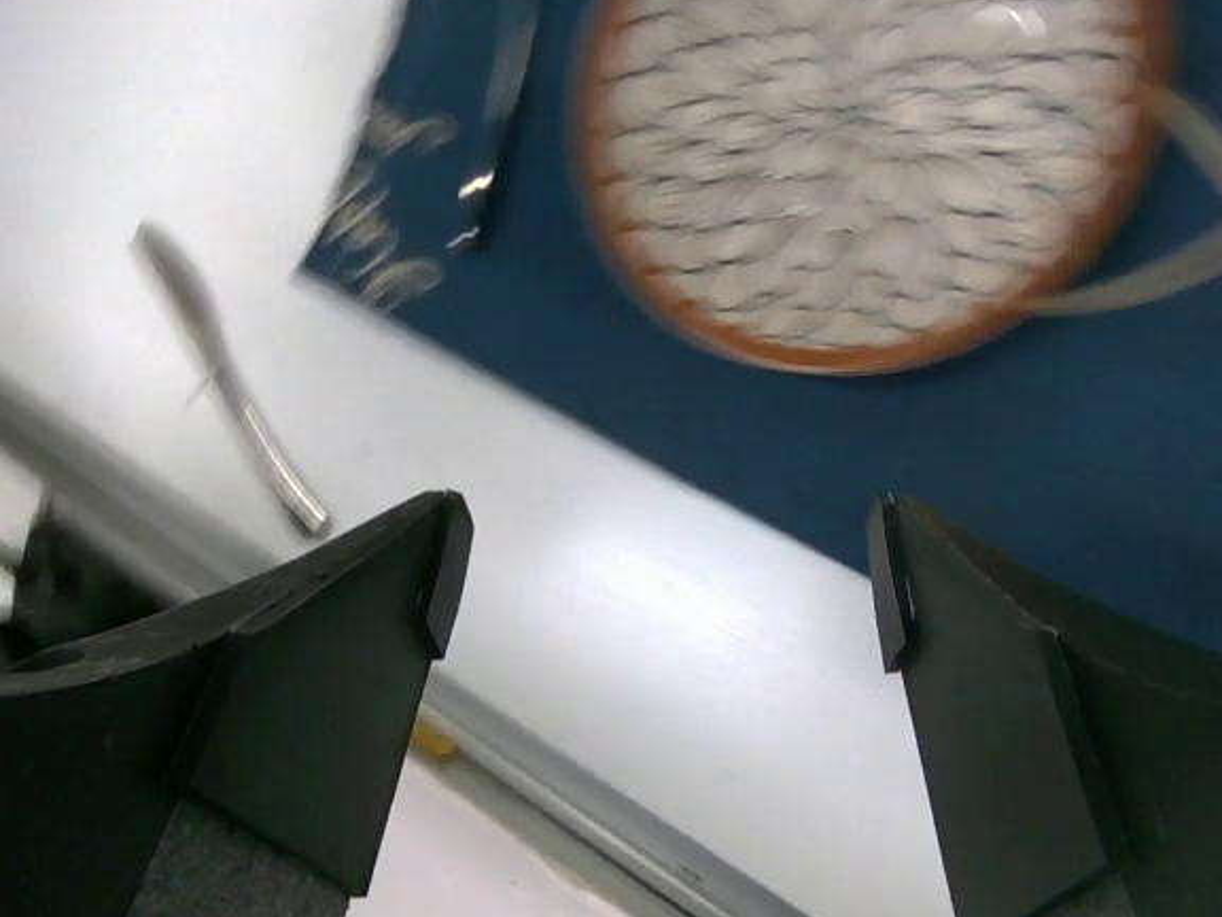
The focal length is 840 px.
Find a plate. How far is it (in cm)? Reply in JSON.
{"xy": [870, 130], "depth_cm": 32.2}
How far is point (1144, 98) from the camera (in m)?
0.26
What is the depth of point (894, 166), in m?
0.32
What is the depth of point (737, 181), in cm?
34.2
